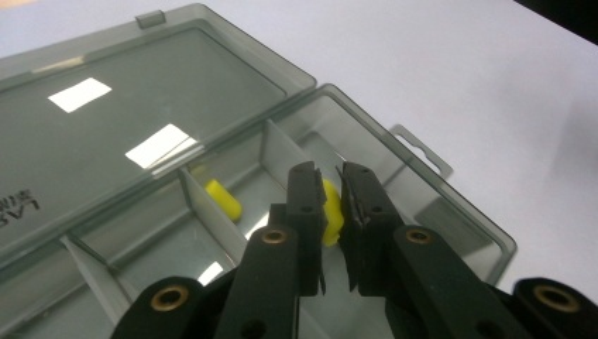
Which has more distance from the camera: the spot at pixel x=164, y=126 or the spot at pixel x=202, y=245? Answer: spot at pixel x=164, y=126
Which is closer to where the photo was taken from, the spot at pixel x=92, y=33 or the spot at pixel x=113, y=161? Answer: spot at pixel x=113, y=161
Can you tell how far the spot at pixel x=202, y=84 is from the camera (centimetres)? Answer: 21.5
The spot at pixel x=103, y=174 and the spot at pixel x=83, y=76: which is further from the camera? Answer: spot at pixel x=83, y=76
